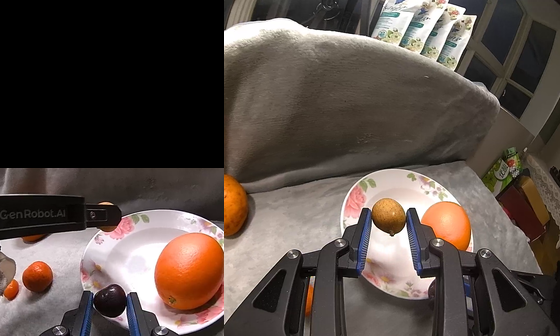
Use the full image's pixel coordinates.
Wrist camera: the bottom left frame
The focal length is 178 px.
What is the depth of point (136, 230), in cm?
23.9
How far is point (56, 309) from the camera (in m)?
0.189
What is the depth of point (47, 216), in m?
0.076
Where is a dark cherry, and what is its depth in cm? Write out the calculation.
Pixel: (110, 300)
Opposite edges: (96, 310), (125, 294)
Apparent span = sqrt((125 - 96)^2 + (310 - 294)^2) = 33 px
True span: about 2.3 cm
Depth = focal length * true span / apparent span = 178 * 2.3 / 33 = 12.4 cm
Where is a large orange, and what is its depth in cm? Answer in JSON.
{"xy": [190, 270], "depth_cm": 12.5}
